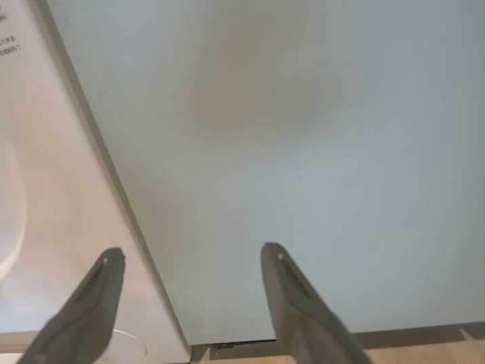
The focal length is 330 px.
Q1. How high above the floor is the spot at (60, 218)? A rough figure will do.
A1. Its height is 0.34 m.

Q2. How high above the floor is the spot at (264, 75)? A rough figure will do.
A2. Its height is 0.44 m.

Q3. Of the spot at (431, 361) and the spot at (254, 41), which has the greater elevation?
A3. It's the spot at (254, 41).

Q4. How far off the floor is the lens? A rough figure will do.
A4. The camera is at 0.52 m.

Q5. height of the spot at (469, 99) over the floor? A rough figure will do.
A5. Its height is 0.40 m.

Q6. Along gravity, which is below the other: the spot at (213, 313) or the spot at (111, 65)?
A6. It's the spot at (213, 313).

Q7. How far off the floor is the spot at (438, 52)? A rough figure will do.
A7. Its height is 0.44 m.

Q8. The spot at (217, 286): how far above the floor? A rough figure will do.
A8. Its height is 0.21 m.

